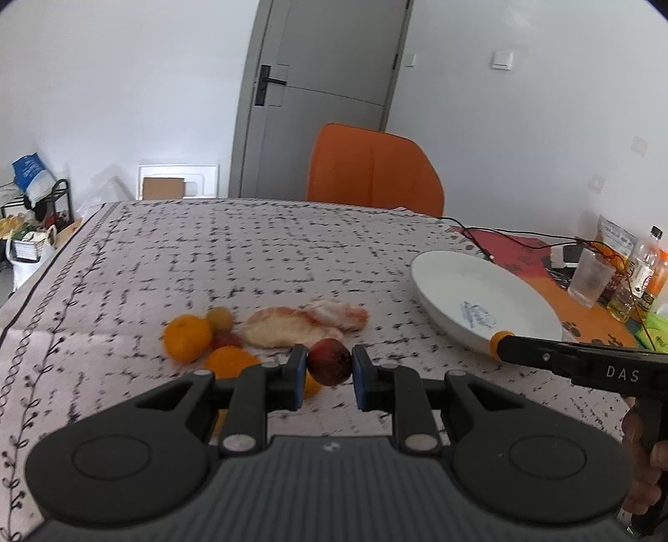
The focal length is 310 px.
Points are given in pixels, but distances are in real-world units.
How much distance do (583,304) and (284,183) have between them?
1.606 meters

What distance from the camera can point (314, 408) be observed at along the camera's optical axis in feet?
0.673

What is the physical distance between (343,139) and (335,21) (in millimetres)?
1142

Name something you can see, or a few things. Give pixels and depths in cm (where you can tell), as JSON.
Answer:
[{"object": "tan round fruit", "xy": [220, 319], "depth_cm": 23.6}, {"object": "patterned tablecloth", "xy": [251, 250], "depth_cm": 37.3}, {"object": "orange chair", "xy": [374, 169], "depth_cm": 89.3}, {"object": "plate", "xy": [480, 304], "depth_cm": 36.7}, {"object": "small dark red fruit", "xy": [330, 362], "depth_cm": 13.3}, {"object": "glass", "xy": [591, 277]}]

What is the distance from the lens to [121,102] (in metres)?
1.157

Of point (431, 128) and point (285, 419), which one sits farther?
point (431, 128)

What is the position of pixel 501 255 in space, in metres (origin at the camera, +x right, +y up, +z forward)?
(0.361, 0.049, 0.589)

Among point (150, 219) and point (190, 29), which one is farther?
point (190, 29)

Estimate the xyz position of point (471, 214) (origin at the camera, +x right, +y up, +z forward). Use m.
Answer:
(0.578, 0.267, 1.174)

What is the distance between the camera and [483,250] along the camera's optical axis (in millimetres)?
561

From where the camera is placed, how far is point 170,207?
1.512 ft

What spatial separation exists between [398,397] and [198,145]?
1.732 meters

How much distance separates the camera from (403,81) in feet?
4.987

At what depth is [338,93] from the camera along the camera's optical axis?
153.9 centimetres

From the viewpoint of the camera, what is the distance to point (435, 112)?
1310 mm

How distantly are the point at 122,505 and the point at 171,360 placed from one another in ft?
0.649

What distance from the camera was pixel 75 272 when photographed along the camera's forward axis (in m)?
0.261

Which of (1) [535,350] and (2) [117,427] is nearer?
(2) [117,427]
